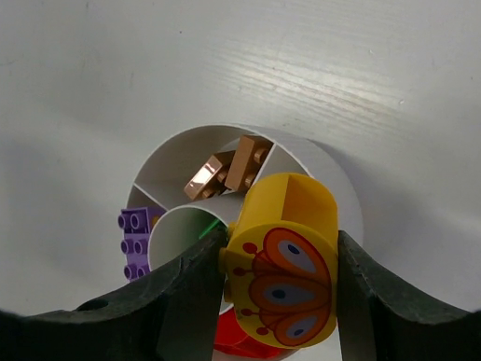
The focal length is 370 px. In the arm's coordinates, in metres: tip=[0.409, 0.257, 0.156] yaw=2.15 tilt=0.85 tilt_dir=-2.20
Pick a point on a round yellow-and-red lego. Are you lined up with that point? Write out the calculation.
Round yellow-and-red lego: at (284, 261)
Spot straight below the gripper: (278, 237)
Gap right in the picture ~ 0.011 m
Gap up in the picture ~ -0.004 m
Picture right, in the arm's axes = (cos(yaw), sin(yaw)) = (cos(2.15), sin(2.15)) = (-0.547, 0.837)
Picture up, in the arm's axes = (-sin(yaw), cos(yaw)) = (-0.837, -0.547)
Move = gap right * picture right + gap up * picture up = 0.011 * (-0.547, 0.837) + (-0.004) * (-0.837, -0.547) = (-0.003, 0.011) m
New position = tip + move = (0.409, 0.257) + (-0.003, 0.011) = (0.406, 0.268) m
Distance to move = sqrt((-0.003)**2 + 0.011**2) = 0.011 m
Lined up (within 0.02 m)? 0.011 < 0.02, so yes
